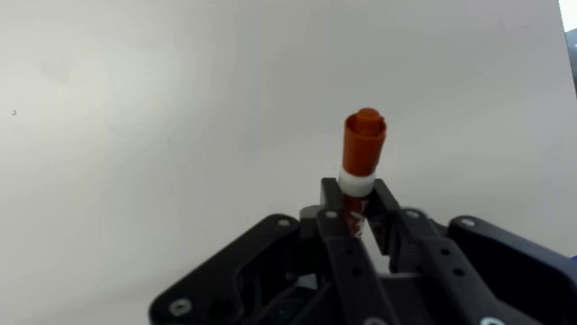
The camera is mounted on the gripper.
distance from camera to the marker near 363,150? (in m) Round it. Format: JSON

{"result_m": 0.14}

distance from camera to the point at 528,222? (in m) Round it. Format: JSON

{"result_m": 0.37}

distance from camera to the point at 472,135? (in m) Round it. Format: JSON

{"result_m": 0.35}

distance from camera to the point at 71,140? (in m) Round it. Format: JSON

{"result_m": 0.27}

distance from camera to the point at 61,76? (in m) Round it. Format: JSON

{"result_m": 0.27}

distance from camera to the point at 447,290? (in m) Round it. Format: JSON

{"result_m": 0.08}

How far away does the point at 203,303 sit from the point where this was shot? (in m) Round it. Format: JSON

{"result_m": 0.08}

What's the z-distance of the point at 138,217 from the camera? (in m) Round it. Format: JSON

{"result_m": 0.29}

